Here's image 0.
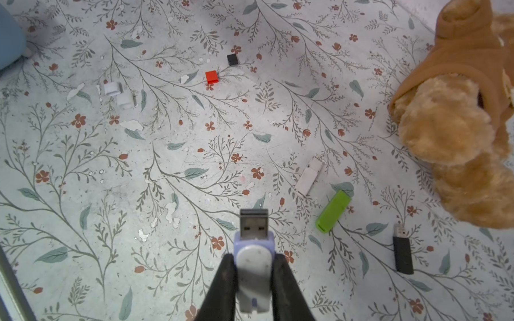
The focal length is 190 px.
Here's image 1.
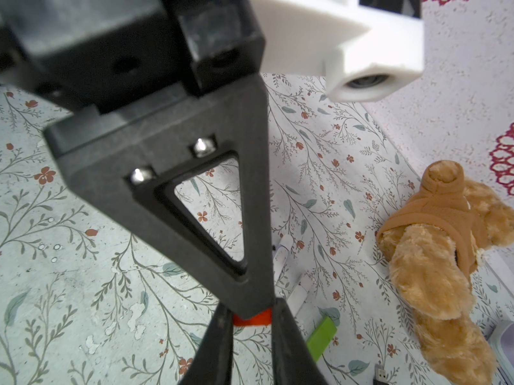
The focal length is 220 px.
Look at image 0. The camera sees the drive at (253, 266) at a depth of 9 cm.
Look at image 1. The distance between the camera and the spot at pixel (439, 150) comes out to 45 cm.
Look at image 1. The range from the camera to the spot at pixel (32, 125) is 25 cm.
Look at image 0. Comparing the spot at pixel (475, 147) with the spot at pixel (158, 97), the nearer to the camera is the spot at pixel (475, 147).
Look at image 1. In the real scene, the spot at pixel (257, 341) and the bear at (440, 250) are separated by 22 cm, point to point.
